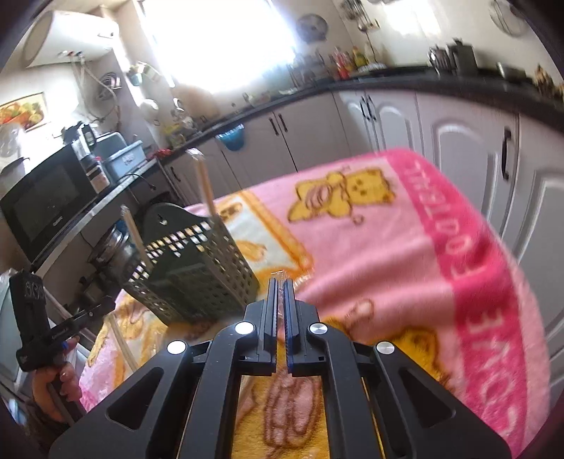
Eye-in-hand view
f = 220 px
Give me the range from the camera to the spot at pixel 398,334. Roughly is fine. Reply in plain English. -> The camera sees the spot at pixel 398,334 at a depth of 0.18 meters.
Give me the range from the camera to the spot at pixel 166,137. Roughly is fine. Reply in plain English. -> The camera sees the spot at pixel 166,137 at a depth of 1.63 meters.
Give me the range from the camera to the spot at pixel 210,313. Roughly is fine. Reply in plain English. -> The camera sees the spot at pixel 210,313 at a depth of 0.27 meters.
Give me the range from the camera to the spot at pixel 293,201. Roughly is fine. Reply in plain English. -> The camera sees the spot at pixel 293,201 at a depth of 0.46 meters.
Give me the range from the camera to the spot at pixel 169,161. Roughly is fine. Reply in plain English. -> The camera sees the spot at pixel 169,161 at a depth of 1.32 meters.
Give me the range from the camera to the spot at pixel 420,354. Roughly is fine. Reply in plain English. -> The camera sees the spot at pixel 420,354 at a depth of 0.15 meters.
